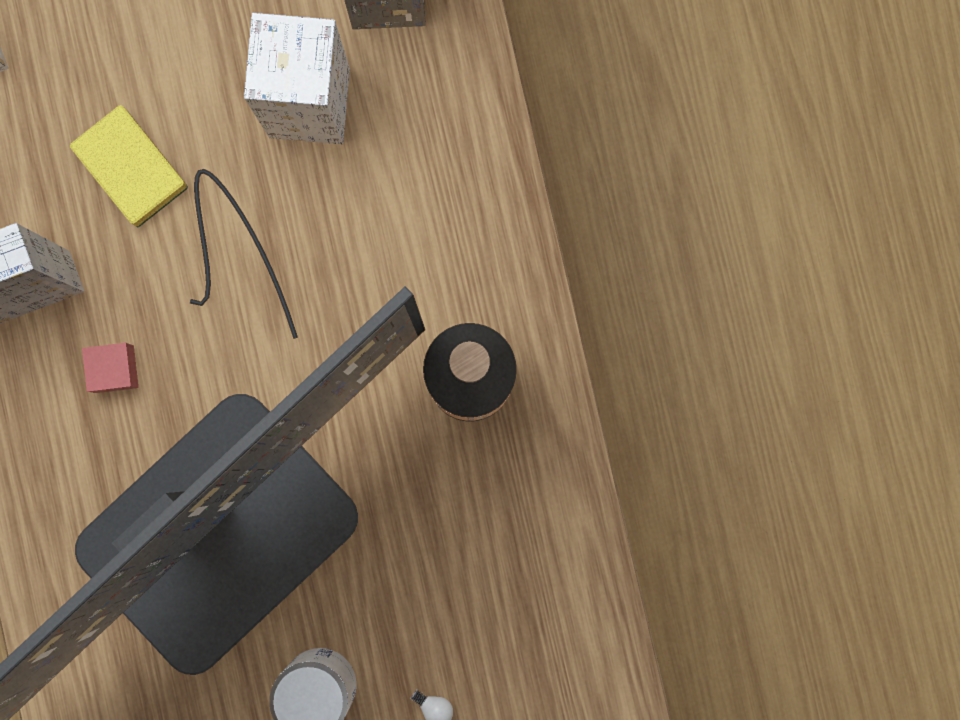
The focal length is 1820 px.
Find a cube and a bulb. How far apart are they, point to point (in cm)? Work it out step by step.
Cube: pixel (110, 368), depth ≈ 162.2 cm
Bulb: pixel (433, 706), depth ≈ 162.1 cm
Offset in the image plane ≈ 41.6 cm
Depth offset = 162.2 - 162.1 = 0.1 cm
Total distance = sqrt(offset in the image plane^2 + depth offset^2) = sqrt(41.6^2 + 0.1^2) = 41.6 cm
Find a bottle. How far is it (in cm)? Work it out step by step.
Location: (469, 371)
Opposite edges: (436, 337), (503, 404)
Size in pixels = sqrt((503 - 436)^2 + (404 - 337)^2) = 95 px
Actual size ≈ 7.7 cm
Distance = focal length * actual size / size in pixels = 1820 * 7.7 / 95 = 147.5 cm
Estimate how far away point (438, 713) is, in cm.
161.9
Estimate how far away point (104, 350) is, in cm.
162.3
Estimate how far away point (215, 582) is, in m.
1.641
